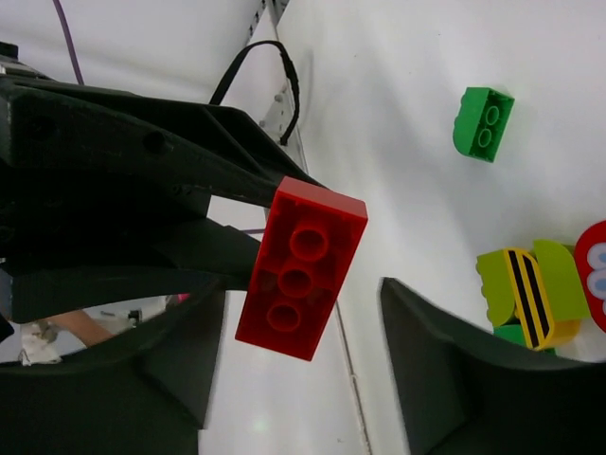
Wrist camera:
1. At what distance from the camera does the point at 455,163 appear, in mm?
307 millimeters
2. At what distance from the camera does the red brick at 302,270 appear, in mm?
133 millimeters
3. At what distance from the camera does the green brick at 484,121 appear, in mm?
263 millimeters
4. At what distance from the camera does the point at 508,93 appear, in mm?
271 millimeters
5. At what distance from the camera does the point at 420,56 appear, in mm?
349 millimeters
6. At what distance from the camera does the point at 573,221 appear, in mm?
230 millimeters
